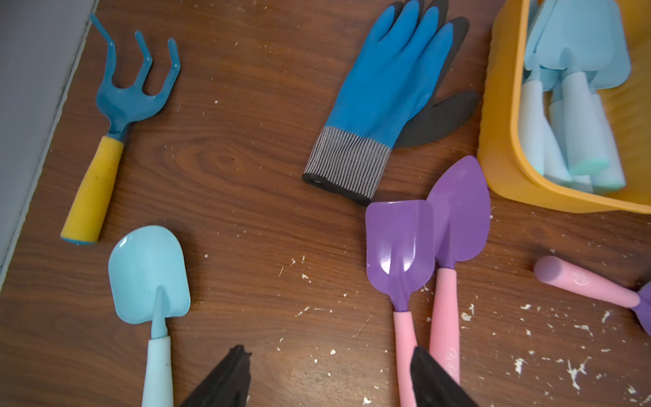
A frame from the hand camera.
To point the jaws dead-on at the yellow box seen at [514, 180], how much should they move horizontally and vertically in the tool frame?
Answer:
Right by 17.3 cm / up by 2.4 cm.
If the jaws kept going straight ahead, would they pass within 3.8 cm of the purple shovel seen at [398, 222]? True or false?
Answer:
False.
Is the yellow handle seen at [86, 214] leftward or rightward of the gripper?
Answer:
Left.
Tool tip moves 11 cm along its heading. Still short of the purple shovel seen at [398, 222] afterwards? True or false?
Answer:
True.
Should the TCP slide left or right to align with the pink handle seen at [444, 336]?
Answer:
Right.
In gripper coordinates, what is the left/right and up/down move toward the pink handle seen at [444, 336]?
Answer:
Right by 10.6 cm / down by 9.2 cm.
